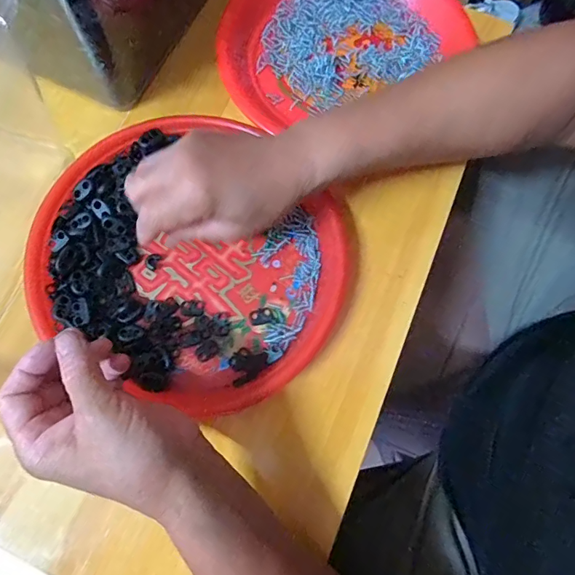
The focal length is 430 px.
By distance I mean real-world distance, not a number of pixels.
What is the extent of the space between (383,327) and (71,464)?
0.784ft

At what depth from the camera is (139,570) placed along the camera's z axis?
293 millimetres

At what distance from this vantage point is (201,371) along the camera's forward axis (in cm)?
32.0

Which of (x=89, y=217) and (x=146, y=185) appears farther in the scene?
(x=89, y=217)

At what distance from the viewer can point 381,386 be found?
337mm

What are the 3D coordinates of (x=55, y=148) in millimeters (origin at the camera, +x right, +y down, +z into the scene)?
(-206, -123, 364)

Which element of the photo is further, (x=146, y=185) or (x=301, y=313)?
(x=301, y=313)

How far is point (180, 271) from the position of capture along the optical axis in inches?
13.35

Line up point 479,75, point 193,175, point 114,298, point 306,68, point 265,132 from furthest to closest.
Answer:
point 306,68
point 265,132
point 114,298
point 479,75
point 193,175

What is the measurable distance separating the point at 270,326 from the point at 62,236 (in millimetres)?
176

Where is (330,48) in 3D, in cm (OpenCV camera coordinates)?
(4.0, -22.7, 40.9)

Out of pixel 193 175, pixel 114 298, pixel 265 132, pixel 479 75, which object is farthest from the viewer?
pixel 265 132

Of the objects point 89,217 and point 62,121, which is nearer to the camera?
point 89,217

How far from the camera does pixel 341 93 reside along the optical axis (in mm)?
399

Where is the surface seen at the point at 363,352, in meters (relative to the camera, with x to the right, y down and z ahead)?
(0.059, 0.051, 0.342)

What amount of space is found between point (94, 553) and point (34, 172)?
0.310 m

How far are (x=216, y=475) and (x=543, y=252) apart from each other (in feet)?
1.443

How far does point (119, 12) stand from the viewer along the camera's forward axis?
0.300m

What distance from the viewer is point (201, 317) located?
327 millimetres

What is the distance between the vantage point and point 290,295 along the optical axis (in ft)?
1.120

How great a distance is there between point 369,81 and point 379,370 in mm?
263

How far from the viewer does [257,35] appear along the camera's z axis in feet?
1.331

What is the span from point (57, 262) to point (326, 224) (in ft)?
0.693
